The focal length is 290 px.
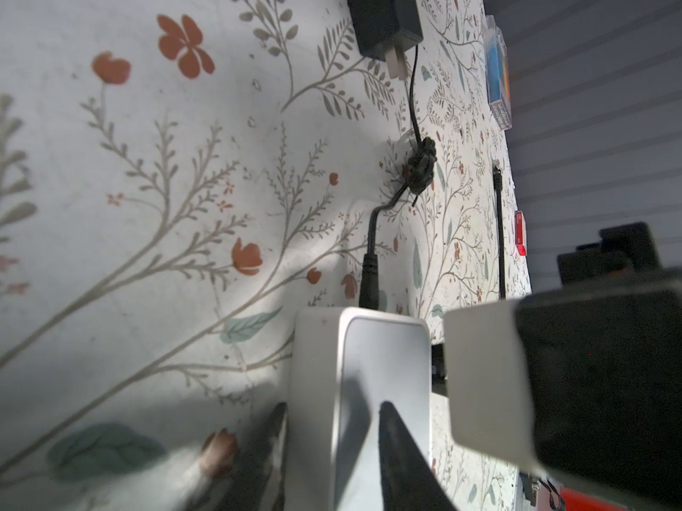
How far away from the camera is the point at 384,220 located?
0.166 m

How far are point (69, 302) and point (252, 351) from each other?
0.157 ft

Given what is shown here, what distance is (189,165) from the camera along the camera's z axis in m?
0.081

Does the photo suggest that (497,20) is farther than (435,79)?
Yes

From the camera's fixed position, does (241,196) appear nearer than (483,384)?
No

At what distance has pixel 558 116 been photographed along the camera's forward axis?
1.763 ft

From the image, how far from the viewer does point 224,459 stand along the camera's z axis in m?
0.082

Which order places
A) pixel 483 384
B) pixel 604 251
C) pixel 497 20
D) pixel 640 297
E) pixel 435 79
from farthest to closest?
pixel 497 20 > pixel 435 79 > pixel 604 251 > pixel 483 384 > pixel 640 297

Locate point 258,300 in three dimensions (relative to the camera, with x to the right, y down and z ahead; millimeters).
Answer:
(-28, 14, 95)

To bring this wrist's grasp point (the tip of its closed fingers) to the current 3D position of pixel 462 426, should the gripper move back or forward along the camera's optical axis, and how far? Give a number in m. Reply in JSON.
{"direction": "back", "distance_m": 0.029}

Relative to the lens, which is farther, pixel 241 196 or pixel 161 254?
pixel 241 196

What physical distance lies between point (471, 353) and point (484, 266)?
1.001 feet

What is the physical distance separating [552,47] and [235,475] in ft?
2.304

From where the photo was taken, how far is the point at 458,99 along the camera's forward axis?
31.9cm

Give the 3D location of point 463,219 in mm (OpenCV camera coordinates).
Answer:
(122, -34, 291)

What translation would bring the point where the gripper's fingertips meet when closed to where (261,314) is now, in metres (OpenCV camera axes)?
(-0.023, -0.032, 0.001)

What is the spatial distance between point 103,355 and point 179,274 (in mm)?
23

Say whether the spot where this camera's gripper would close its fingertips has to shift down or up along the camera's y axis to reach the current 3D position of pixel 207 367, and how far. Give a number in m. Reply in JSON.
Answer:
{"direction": "up", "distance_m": 0.021}

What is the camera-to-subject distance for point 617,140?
1.668 ft

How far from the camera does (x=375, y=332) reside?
10.5cm

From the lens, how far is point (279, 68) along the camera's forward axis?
4.39 inches

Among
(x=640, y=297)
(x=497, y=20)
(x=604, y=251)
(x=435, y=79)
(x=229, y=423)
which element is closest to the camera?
(x=640, y=297)

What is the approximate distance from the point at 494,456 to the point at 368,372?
0.047 meters

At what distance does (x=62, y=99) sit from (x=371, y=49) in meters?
0.145

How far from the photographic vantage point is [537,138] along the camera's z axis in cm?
56.6

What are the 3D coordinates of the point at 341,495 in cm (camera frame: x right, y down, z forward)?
(0.0, 6.6, 8.4)

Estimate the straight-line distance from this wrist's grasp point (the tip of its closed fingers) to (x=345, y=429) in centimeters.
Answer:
0.7
